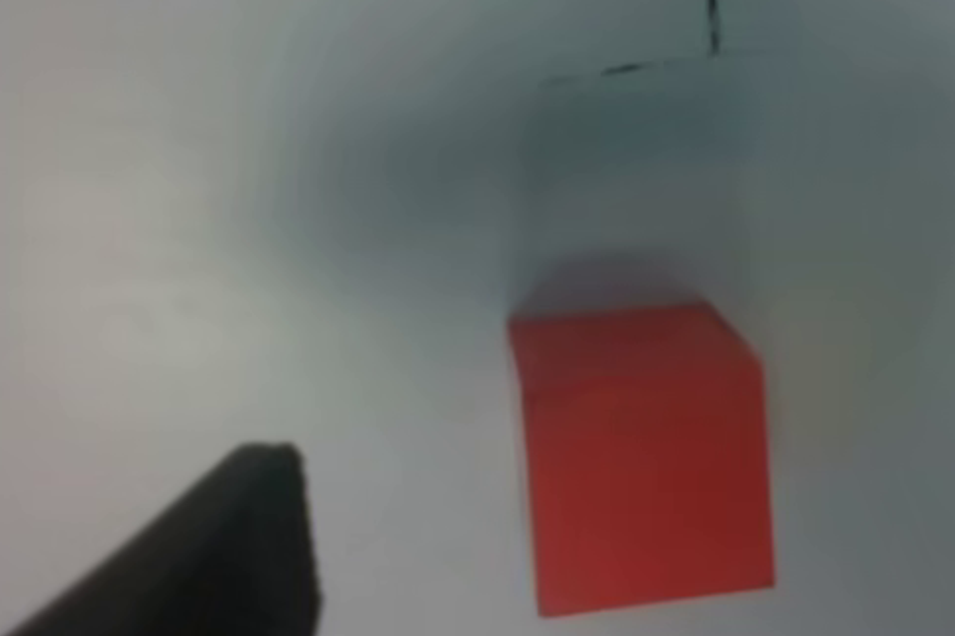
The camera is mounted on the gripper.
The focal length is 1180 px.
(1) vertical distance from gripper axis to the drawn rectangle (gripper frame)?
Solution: Up: 0.015 m.
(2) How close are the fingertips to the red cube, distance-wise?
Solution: 0.076 m.
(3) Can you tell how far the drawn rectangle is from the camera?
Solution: 0.226 m.
